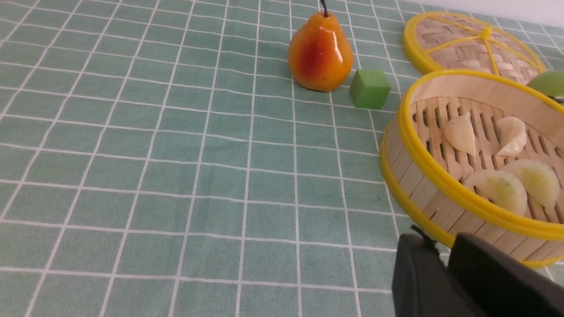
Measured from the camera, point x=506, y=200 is 36.3 centimeters away.
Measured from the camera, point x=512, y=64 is 57.1 centimeters away.
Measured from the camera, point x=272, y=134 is 43.1 centimeters away.
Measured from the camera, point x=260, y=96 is 47.1 centimeters away.
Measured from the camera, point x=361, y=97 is 47.6 centimeters away.
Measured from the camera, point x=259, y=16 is 59.7 centimeters away.
